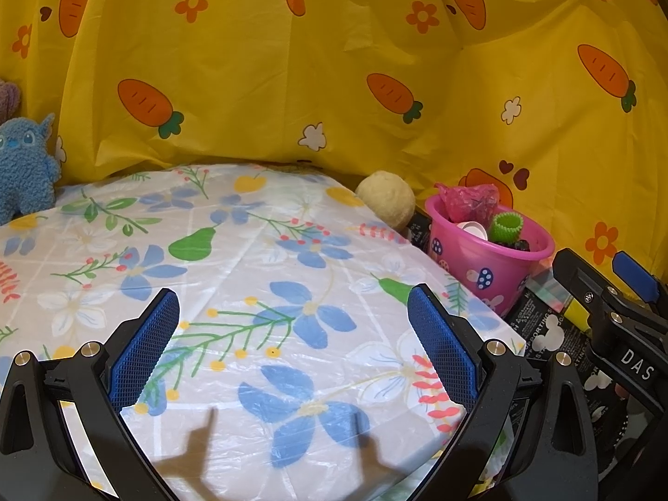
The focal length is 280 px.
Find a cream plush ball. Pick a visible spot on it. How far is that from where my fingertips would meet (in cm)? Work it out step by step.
Where the fingertips would meet: at (293, 286), depth: about 13.1 cm
Cream plush ball: at (385, 194), depth: about 57.7 cm
Forward = object depth - fingertip depth = 57.7 - 13.1 = 44.6 cm
Right of the fingertips: about 19.6 cm
Down from the fingertips: about -7.4 cm
Total distance = sqrt(forward^2 + right^2 + down^2) = sqrt(44.6^2 + 19.6^2 + (-7.4)^2) = 49.3 cm
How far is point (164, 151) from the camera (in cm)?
55.7
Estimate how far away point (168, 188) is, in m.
0.499
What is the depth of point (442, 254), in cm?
37.8
